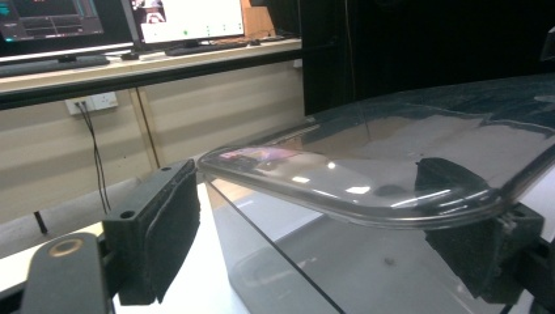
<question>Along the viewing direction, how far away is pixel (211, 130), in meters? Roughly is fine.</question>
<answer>1.51 meters</answer>
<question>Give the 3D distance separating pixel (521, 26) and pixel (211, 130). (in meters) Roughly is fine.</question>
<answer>1.31 meters</answer>
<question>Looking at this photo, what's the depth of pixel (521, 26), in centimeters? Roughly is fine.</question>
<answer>89 centimeters</answer>
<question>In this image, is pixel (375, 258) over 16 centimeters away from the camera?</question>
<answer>yep</answer>
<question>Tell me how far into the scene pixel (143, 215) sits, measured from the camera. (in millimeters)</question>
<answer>67 millimeters</answer>
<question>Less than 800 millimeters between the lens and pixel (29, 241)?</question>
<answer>nope</answer>
